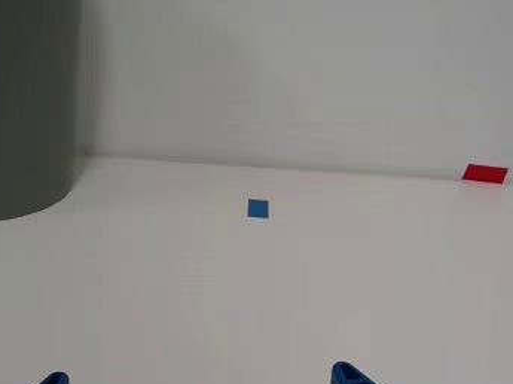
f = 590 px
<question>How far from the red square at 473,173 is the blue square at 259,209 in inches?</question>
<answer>10.7</answer>
